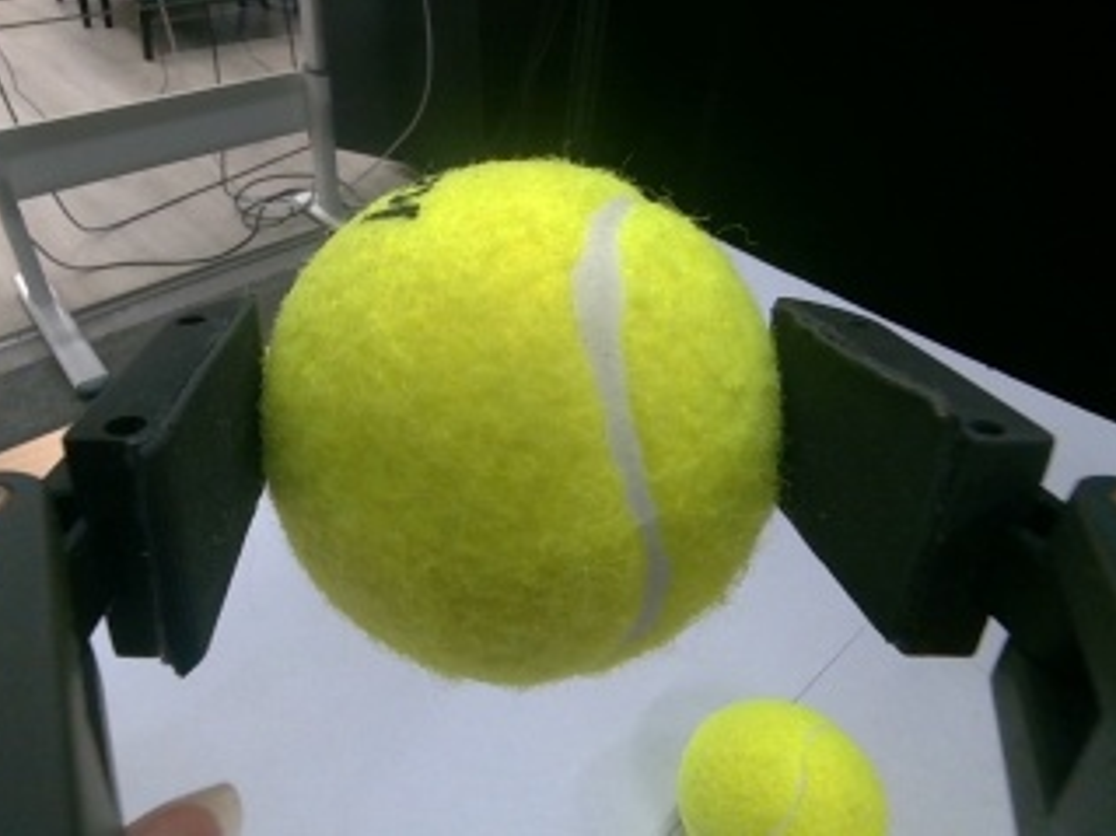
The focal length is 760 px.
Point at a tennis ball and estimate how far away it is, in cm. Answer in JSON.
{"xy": [778, 774], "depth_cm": 24.2}
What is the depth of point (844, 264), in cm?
129.4
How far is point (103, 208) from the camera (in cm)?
219.8
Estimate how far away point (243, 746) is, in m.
0.30
